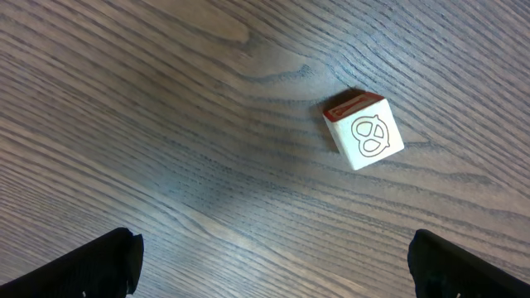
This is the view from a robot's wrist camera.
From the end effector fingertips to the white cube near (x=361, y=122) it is 3.2 inches.
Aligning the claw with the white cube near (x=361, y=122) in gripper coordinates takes 2.0 inches right and 0.9 inches up.
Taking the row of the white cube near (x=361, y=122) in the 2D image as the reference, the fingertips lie below it.
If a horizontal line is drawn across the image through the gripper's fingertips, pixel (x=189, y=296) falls below it.
